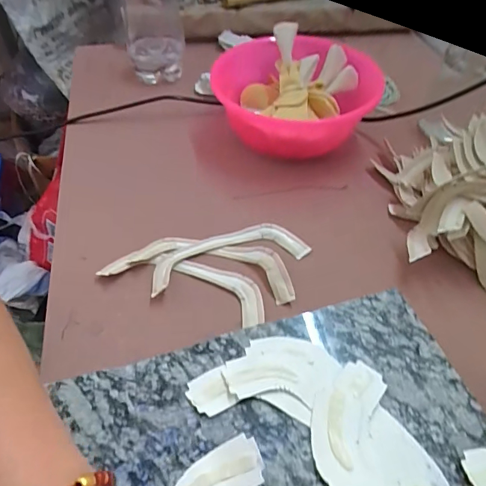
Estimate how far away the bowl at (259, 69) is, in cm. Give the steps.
Opposite edges: (210, 87), (384, 87)
Actual size ≈ 20.9 cm
Size in pixels = 384 − 210 = 174 px
Focal length ≈ 430 px
Depth = focal length × actual size / size in pixels = 430 × 20.9 / 174 = 51.6 cm
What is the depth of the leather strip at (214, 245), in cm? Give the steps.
Opposite edges: (151, 288), (309, 247)
Actual size ≈ 15.5 cm
Size in pixels = √((309 − 151)² + (288 − 247)²) = 163 px
Depth = focal length × actual size / size in pixels = 430 × 15.5 / 163 = 40.9 cm
